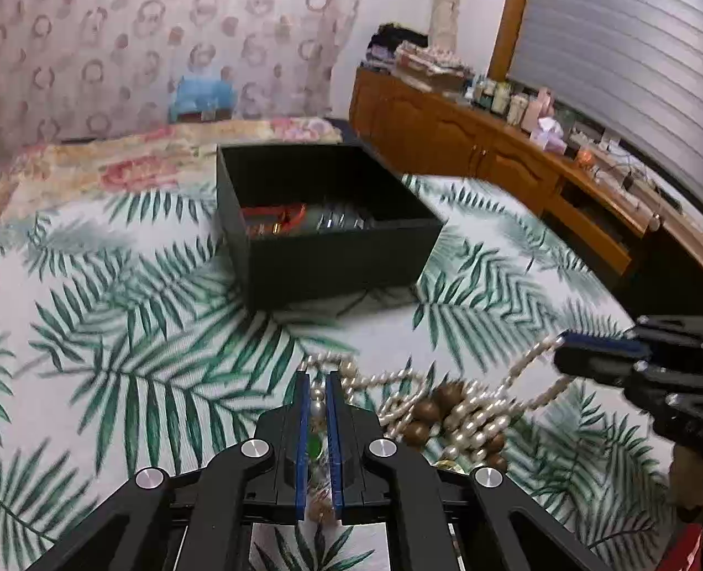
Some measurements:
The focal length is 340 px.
distance from the spot at (241, 111) to the spot at (342, 111) in metres? Roughly is fine. Tell me briefly. -> Roughly 0.7 m.
distance from the spot at (144, 176) to the spot at (278, 73) in metres? Roughly is fine. Tell me briefly. -> Roughly 1.3 m.
distance from the spot at (372, 89) to the spot at (271, 238) in metres? Roughly is fine. Tell me briefly. -> Roughly 2.1 m.
What's the depth of the spot at (241, 111) in this frame in metres? Roughly is fine. Answer in a sentence. -> I'd say 1.8 m.
What distance separates the spot at (278, 73) from the camera in metres? Roughly is fine. Answer in a sentence. -> I'd estimate 1.7 m.
In this picture, how far from the camera is the spot at (379, 392) in metres? Roughly is fine. Tell me briefly. -> Looks like 0.2 m.
Work out how far the spot at (144, 176) is from the camera's viewpoint. [metres] Roughly is fine. Answer in a sentence. -> The depth is 0.8 m.
